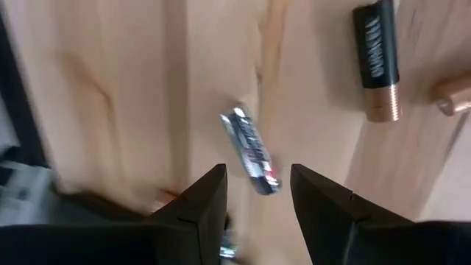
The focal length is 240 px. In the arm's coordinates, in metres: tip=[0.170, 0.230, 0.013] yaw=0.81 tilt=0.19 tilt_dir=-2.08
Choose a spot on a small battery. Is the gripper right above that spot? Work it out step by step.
Small battery: pixel (250, 152)
Spot straight below the gripper: (266, 154)
Gap right in the image ≈ -0.008 m
Gap up in the image ≈ 0.002 m
Image right, in the arm's axes = (cos(yaw), sin(yaw)) = (cos(0.81), sin(0.81)) = (0.689, 0.724)
Image up, in the arm's axes = (-sin(yaw), cos(yaw)) = (-0.724, 0.689)
Move = gap right · image right + gap up · image up = -0.008 · (0.689, 0.724) + 0.002 · (-0.724, 0.689) = (-0.007, -0.004) m
New position = tip + move = (0.170, 0.230) + (-0.007, -0.004) = (0.163, 0.226) m
Length of the move = √((-0.007)² + (-0.004)²) = 0.008 m
Lined up (within 0.02 m)? 0.008 < 0.02, so yes
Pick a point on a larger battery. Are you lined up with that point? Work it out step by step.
Larger battery: pixel (377, 60)
Spot straight below the gripper: (266, 154)
Gap right in the image ≈ 0.044 m
Gap up in the image ≈ 0.048 m
Image right, in the arm's axes = (cos(yaw), sin(yaw)) = (cos(0.81), sin(0.81)) = (0.689, 0.724)
Image up, in the arm's axes = (-sin(yaw), cos(yaw)) = (-0.724, 0.689)
Move = gap right · image right + gap up · image up = 0.044 · (0.689, 0.724) + 0.048 · (-0.724, 0.689) = (-0.004, 0.065) m
New position = tip + move = (0.170, 0.230) + (-0.004, 0.065) = (0.166, 0.295) m
Length of the move = √((-0.004)² + 0.065²) = 0.065 m
Lined up (within 0.02 m)? 0.065 ≥ 0.02, so no
